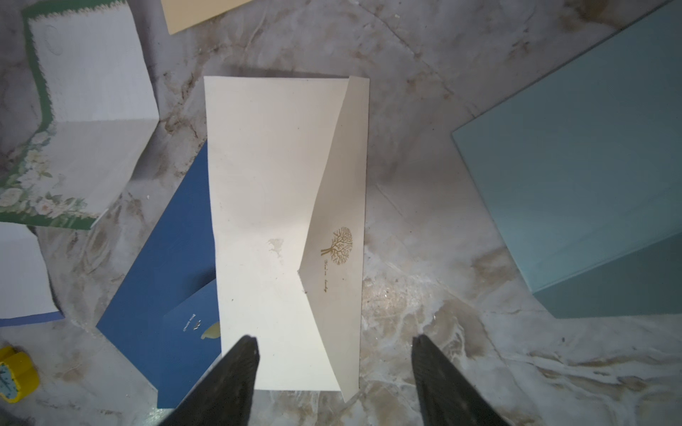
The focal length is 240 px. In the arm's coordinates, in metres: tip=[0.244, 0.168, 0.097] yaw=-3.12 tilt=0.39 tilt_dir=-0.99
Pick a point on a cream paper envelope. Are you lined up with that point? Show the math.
Cream paper envelope: pixel (287, 127)
Where the gripper would land: (361, 271)
Offset right in the image ≈ -0.052 m
Offset up in the image ≈ 0.094 m
Image right, in the arm's axes = (cos(yaw), sin(yaw)) = (cos(-3.12), sin(-3.12)) = (-1.000, -0.022)
Image up, in the arm's axes = (-sin(yaw), cos(yaw)) = (0.022, -1.000)
Move = offset right · image right + offset up · image up = -0.052 · (-1.000, -0.022) + 0.094 · (0.022, -1.000) = (0.054, -0.093) m
Target = tip + move = (0.244, 0.168) + (0.054, -0.093) = (0.298, 0.075) m
Length of the move = √(0.054² + (-0.093)²) = 0.108 m
Lined up (within 0.02 m)? 0.108 ≥ 0.02, so no
